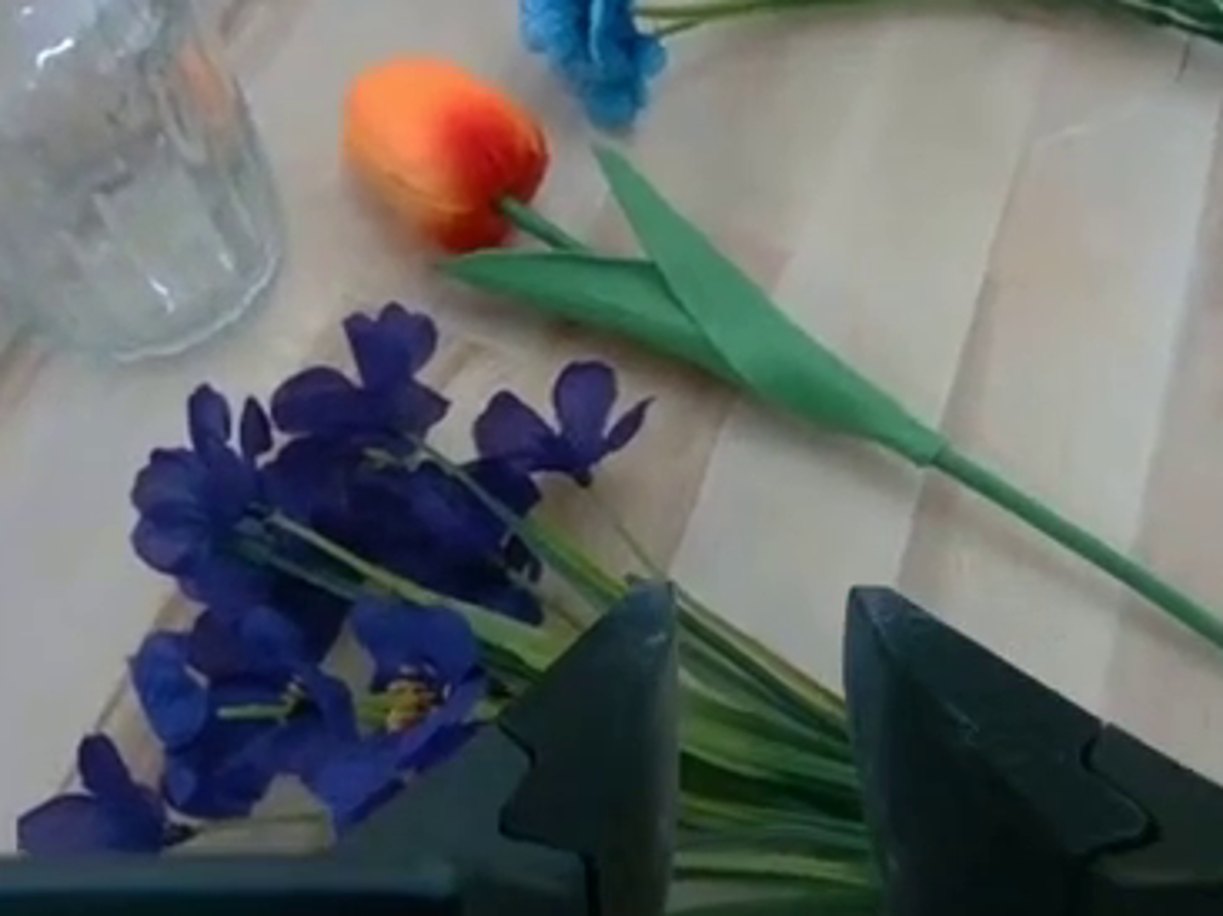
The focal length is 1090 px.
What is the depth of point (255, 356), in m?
0.225
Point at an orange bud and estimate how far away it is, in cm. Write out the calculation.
Location: (442, 142)
Edges: (344, 94), (519, 199)
Size in pixels = sqrt((519 - 344)**2 + (199 - 94)**2) = 204 px
Actual size ~ 4.2 cm
Depth = focal length * actual size / size in pixels = 1090 * 4.2 / 204 = 22.4 cm
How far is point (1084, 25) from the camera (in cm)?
28.0
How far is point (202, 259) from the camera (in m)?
0.204
